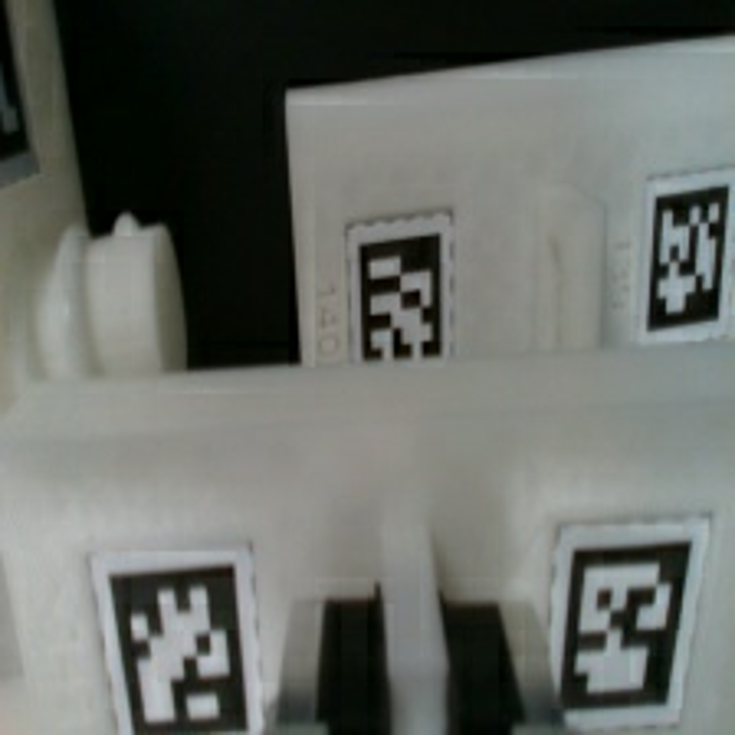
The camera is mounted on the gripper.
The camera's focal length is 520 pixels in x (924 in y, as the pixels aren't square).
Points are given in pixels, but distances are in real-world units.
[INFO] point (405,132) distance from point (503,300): 3.4 cm
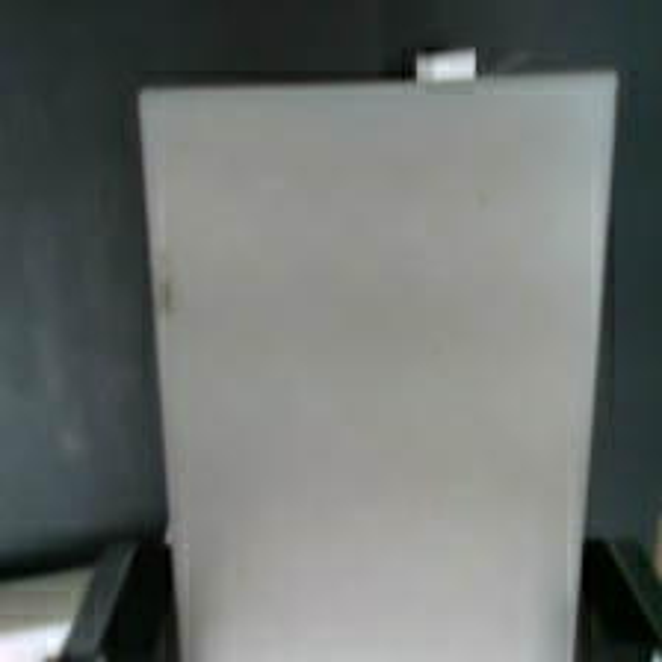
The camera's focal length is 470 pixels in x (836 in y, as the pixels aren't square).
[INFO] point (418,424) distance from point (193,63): 20.5 cm
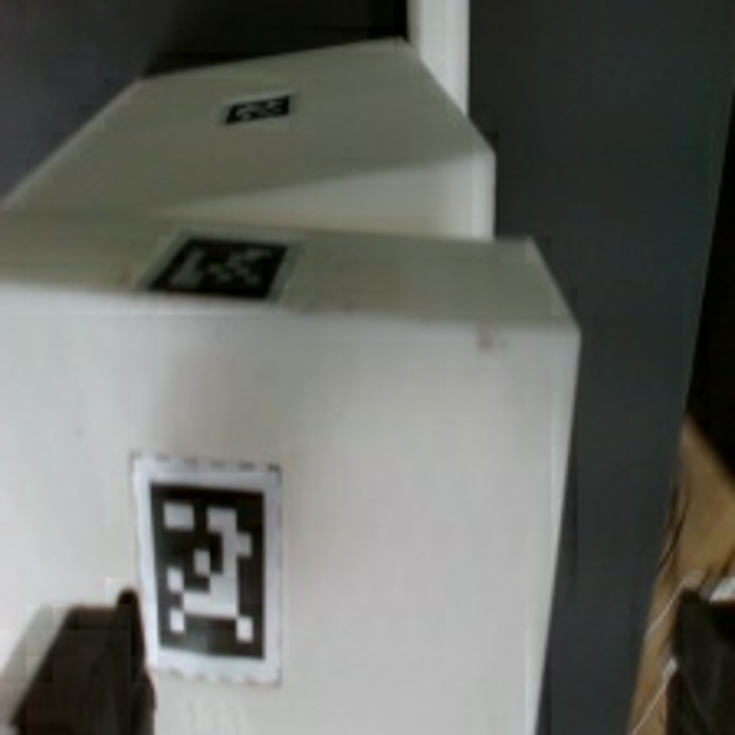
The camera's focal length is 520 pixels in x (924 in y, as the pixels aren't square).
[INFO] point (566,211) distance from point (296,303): 22.2 cm
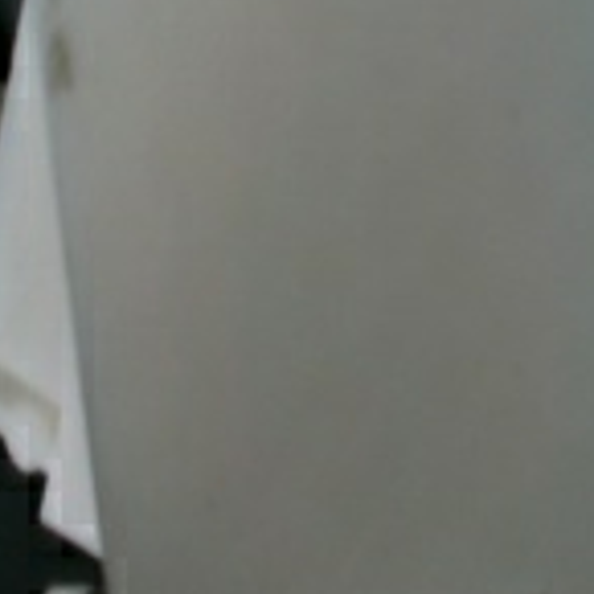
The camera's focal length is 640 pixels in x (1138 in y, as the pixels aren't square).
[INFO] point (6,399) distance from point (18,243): 1.5 cm
